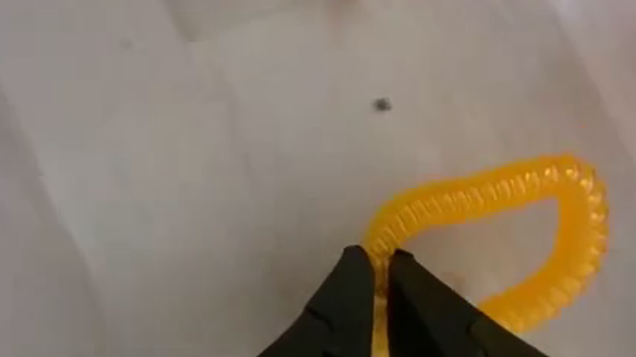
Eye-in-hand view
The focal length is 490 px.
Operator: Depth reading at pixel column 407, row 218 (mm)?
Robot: approximately 105 millimetres
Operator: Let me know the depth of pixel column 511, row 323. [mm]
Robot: approximately 104 millimetres
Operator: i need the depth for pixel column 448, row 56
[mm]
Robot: approximately 114 millimetres
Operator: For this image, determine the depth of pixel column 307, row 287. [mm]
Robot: approximately 106 millimetres
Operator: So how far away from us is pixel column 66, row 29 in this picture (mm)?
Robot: approximately 111 millimetres
